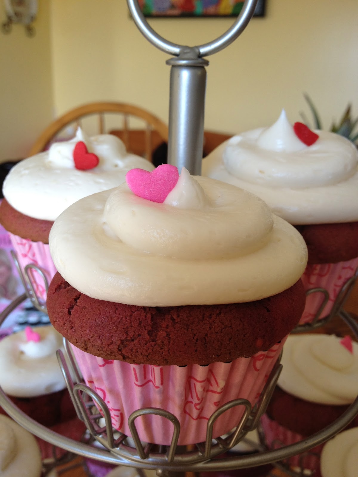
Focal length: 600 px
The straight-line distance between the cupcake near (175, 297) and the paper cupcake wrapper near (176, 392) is 0.036m.
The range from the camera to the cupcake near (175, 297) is 0.154m.
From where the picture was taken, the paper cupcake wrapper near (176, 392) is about 0.174m away.
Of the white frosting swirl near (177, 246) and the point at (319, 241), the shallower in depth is the white frosting swirl near (177, 246).
